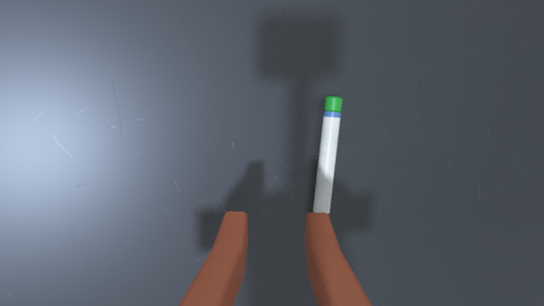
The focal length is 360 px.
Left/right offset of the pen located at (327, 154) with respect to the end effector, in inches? right: 1.2 in
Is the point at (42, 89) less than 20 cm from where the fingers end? yes
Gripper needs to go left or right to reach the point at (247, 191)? left
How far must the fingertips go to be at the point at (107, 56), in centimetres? 12.6 cm
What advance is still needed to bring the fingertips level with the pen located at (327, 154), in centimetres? 8.2 cm
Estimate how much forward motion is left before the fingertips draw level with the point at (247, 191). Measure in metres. 0.068 m
